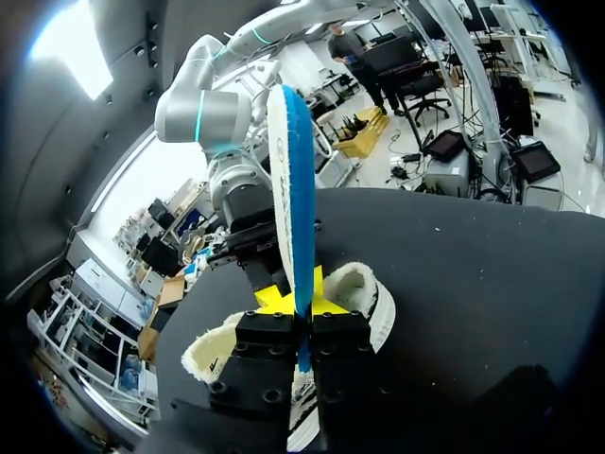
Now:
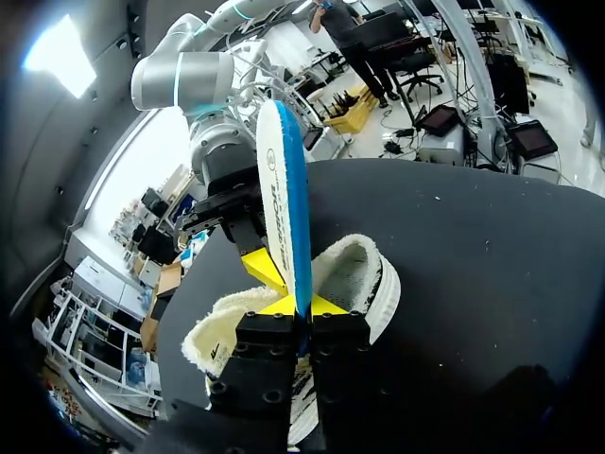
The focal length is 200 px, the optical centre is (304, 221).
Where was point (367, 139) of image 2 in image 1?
[374, 164]
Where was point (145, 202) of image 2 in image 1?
[151, 212]
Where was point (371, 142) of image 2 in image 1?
[378, 167]
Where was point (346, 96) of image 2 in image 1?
[355, 120]
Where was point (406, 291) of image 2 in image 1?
[401, 315]
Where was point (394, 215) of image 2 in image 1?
[395, 244]
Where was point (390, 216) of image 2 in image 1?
[391, 245]
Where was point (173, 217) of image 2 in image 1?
[179, 230]
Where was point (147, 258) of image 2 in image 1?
[150, 268]
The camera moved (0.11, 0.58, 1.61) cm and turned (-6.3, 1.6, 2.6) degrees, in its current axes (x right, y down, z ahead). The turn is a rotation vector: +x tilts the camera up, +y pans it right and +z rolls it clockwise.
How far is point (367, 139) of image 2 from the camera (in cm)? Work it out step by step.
In image 1: (374, 164)
Lens distortion: too large to triangulate
Estimated depth: about 176.6 cm
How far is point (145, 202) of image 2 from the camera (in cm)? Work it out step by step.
In image 1: (151, 212)
Lens distortion: too large to triangulate
Estimated depth: about 319.1 cm
